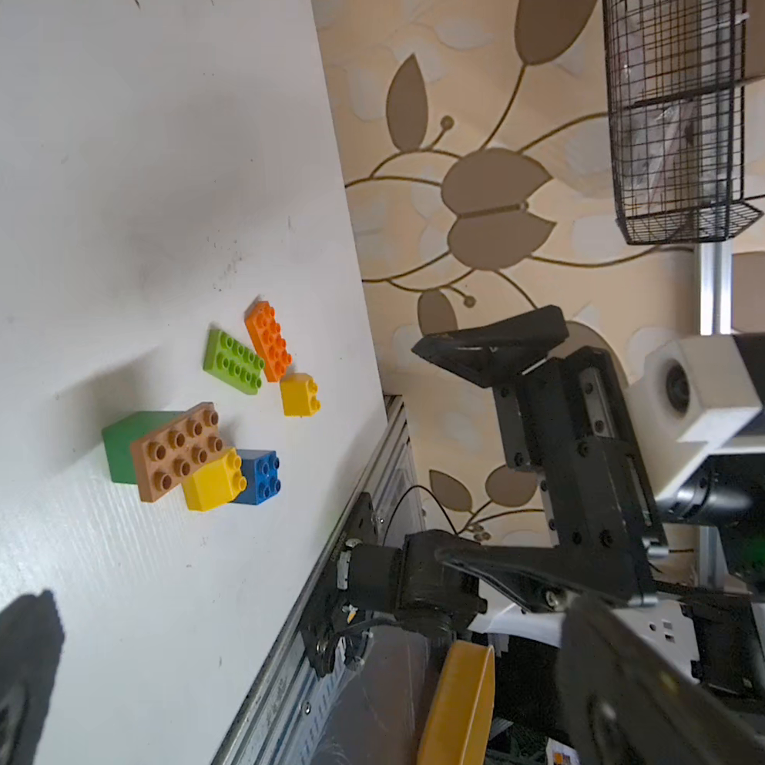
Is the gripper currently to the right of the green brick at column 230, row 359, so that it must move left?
Yes.
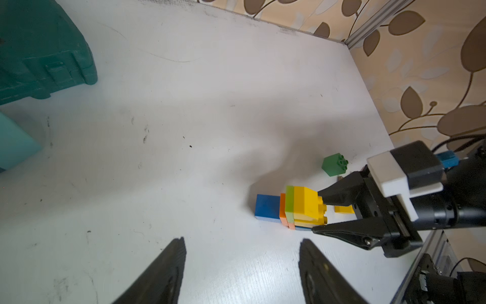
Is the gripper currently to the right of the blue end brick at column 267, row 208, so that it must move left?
No.
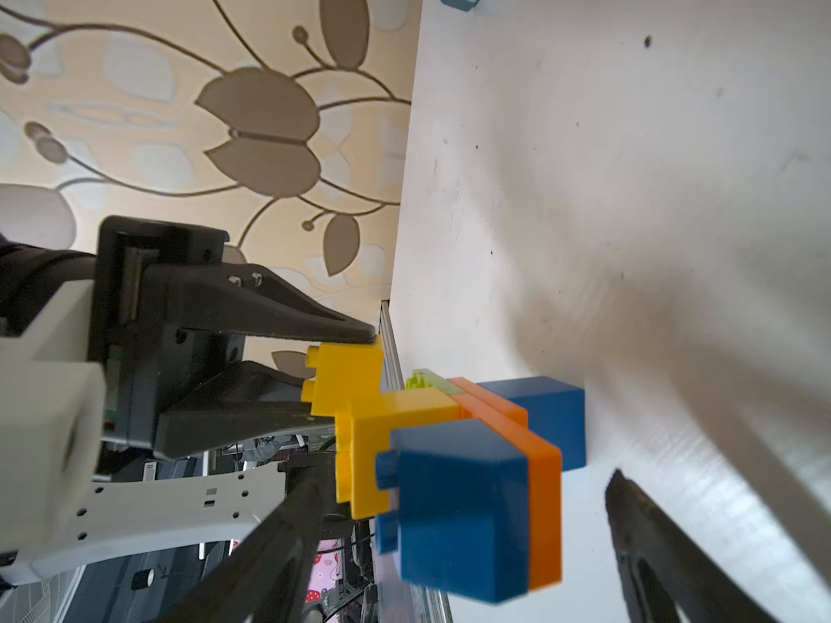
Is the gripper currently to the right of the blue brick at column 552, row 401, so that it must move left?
No.
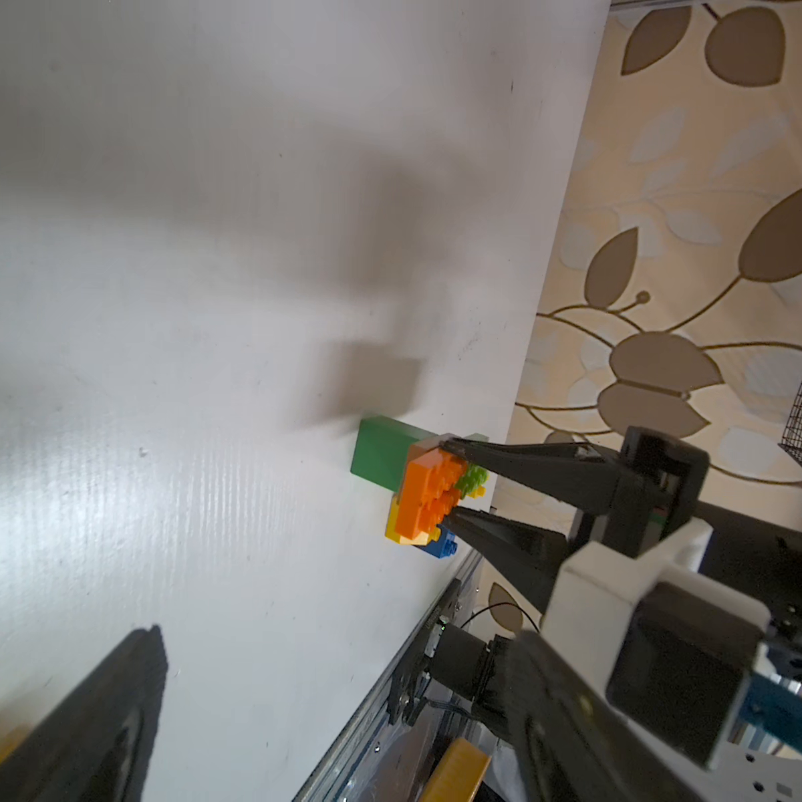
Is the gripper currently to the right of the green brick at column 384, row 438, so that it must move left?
No.
